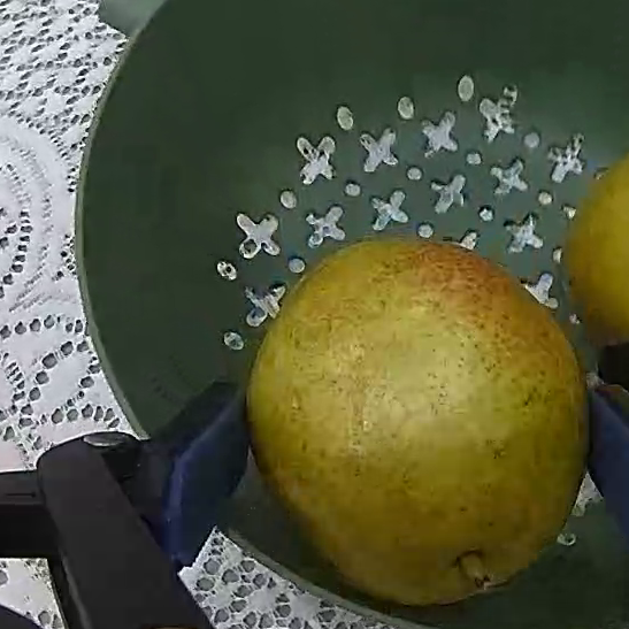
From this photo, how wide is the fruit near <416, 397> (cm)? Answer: The fruit near <416, 397> measures 6.0 centimetres across.
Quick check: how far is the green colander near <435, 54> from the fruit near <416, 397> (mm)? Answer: The straight-line distance between the green colander near <435, 54> and the fruit near <416, 397> is 163 millimetres.
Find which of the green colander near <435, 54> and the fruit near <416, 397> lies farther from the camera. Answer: Of the green colander near <435, 54> and the fruit near <416, 397>, the camera is farther from the green colander.
